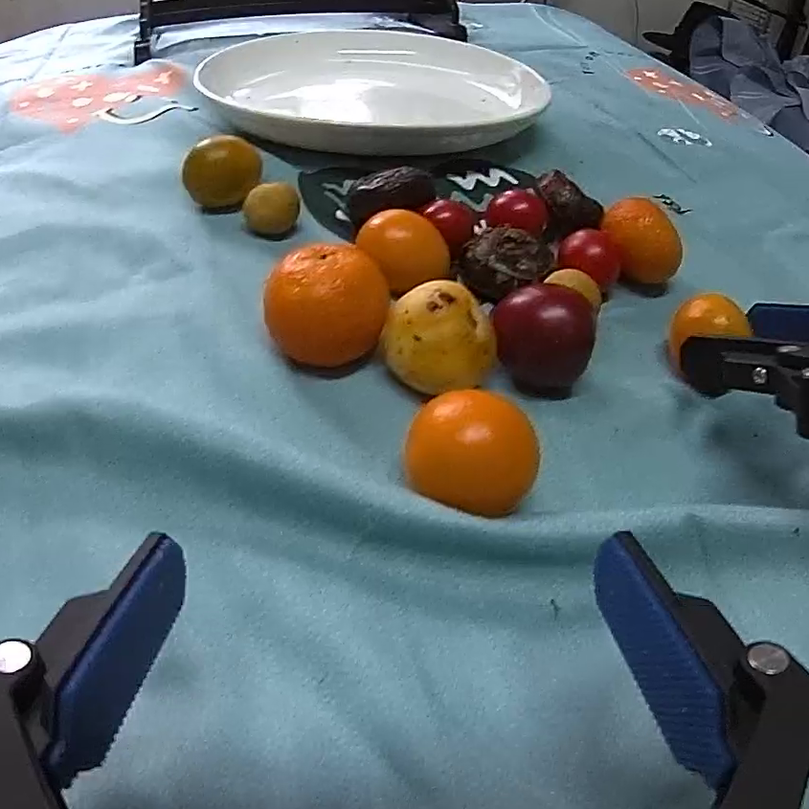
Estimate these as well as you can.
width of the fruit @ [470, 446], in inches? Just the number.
1.5
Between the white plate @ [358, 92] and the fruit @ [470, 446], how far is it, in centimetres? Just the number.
35.7
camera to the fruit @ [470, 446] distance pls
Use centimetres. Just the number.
15.8
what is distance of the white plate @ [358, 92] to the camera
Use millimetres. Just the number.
418
